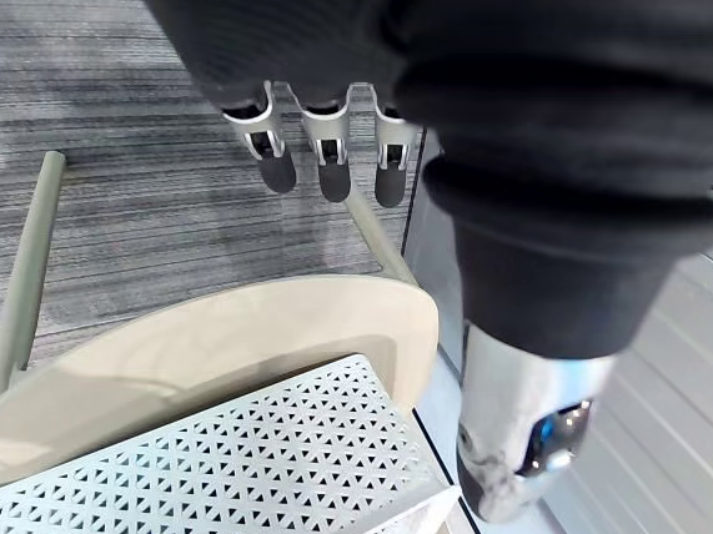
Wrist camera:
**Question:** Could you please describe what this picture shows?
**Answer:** A black and silver robotic hand is held above a beige seat on which a white perforated basket rests, with a grey streaked floor below.

**Question:** Depth of the surface at (311, 202) from the viewer? Measure in mm.
**Answer:** around 704 millimetres

**Question:** Find the distance between the surface at (179, 371) and the beige seat located at (217, 351). Measure in mm.
**Answer:** around 29 millimetres

**Question:** How far is the beige seat located at (217, 351) from where the picture was taken? Measure in mm.
**Answer:** around 269 millimetres

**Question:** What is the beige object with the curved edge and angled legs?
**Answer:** A chair or stool

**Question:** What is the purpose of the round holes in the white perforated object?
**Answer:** The holes in the white perforated object are triangular, not round.

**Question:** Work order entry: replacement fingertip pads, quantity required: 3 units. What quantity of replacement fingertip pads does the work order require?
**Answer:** 3 units

**Question:** Is the surface at (604, 431) less than 310 millimetres away from where the picture was taken?
**Answer:** no

